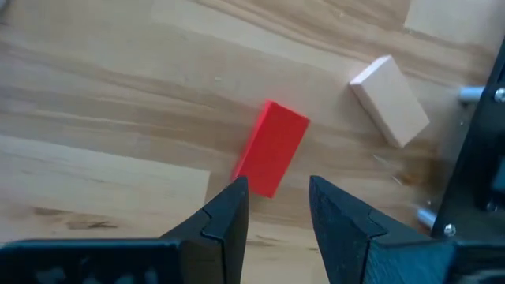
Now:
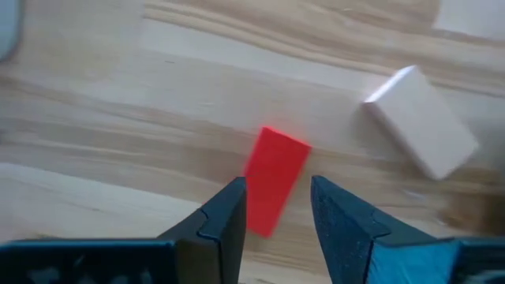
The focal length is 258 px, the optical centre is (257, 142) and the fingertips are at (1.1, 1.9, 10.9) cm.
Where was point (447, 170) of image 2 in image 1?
[406, 140]
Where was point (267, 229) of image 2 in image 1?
[270, 193]
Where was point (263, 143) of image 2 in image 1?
[270, 117]
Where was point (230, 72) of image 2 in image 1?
[239, 50]
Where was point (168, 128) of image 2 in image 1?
[178, 100]
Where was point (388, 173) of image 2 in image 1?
[363, 143]
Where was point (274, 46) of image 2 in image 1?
[279, 30]
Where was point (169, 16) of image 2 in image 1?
out of view
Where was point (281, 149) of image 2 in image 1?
[285, 122]
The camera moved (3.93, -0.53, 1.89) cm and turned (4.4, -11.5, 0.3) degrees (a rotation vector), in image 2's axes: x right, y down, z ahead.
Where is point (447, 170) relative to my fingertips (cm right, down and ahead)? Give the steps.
Same point in image 1: (406, 140)
Lens distortion: small
Without the rotation = (406, 140) rotated by (-4.4, 11.5, -0.3) degrees = (486, 160)
Shift in x = 486 - 447 = 39 px
Pixels from centre = 486 - 257 = 229 px
Depth = (focal length × move right - pixels from centre × move ahead) / shift = (258 × 3.93 - 229 × 1.89) / 39 = (1013.94 - 432.81) / 39 = 581.13 / 39 = 14.9 cm
Right of the camera = (x - centre x) × depth / focal length = (447 - 257) × 14.9 / 258 = 11.0 cm
Down from the camera = (y - centre y) × depth / focal length = (170 - 142) × 14.9 / 258 = 1.6 cm
From the fingertips = (right, down, depth) - fingertips = (11.0, 1.6, 14.9) - (1.1, 1.9, 10.9) = (9.9, -0.3, 4.0) cm
Between the fingers? no
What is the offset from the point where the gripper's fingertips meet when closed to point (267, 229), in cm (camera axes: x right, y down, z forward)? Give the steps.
Same point in image 1: (270, 193)
Lens distortion: small
Without the rotation = (270, 193) rotated by (-4.4, 11.5, -0.3) degrees = (324, 216)
Shift in x = 324 - 267 = 57 px
Pixels from centre = 324 - 257 = 67 px
Depth = (focal length × move right - pixels from centre × move ahead) / shift = (258 × 3.93 - 67 × 1.89) / 57 = (1013.94 - 126.63) / 57 = 887.31 / 57 = 15.6 cm
Right of the camera = (x - centre x) × depth / focal length = (267 - 257) × 15.6 / 258 = 0.6 cm
Down from the camera = (y - centre y) × depth / focal length = (229 - 142) × 15.6 / 258 = 5.3 cm
From the fingertips = (right, down, depth) - fingertips = (0.6, 5.3, 15.6) - (1.1, 1.9, 10.9) = (-0.5, 3.4, 4.7) cm
Between the fingers? no
